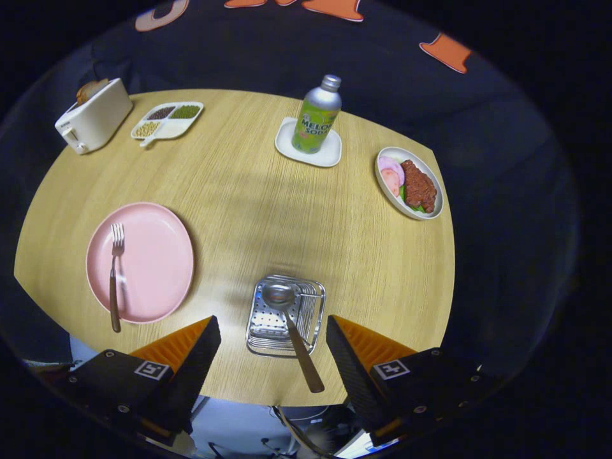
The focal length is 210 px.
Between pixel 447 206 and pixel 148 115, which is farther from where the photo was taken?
pixel 447 206

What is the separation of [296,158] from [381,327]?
0.375 m

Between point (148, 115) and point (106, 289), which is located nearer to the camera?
point (106, 289)

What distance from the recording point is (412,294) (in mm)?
343

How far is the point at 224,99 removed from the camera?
1.306 ft

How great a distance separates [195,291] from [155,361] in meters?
0.211

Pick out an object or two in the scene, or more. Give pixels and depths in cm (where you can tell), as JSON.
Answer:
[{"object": "brown handle", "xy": [113, 299], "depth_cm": 17.9}, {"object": "white square coaster", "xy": [327, 155], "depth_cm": 38.7}, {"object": "white toaster", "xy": [94, 118]}, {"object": "small silver wire cutlery holder", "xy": [271, 321]}, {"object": "round pink plate", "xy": [162, 261], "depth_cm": 24.9}, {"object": "white divided tray", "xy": [167, 121], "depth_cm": 31.7}]

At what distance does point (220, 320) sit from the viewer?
250mm

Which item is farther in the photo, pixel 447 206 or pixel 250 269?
pixel 447 206

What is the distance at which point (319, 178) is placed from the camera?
37.2 cm

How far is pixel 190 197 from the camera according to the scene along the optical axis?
298 mm

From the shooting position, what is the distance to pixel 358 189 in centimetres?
38.6

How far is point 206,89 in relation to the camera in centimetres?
40.0

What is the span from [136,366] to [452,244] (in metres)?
0.566

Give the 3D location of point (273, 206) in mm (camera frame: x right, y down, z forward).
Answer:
(-52, -43, 330)

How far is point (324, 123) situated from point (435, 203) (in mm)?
315

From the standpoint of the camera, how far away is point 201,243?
280mm

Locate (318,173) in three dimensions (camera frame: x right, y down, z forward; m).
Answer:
(0.025, -0.120, 0.376)
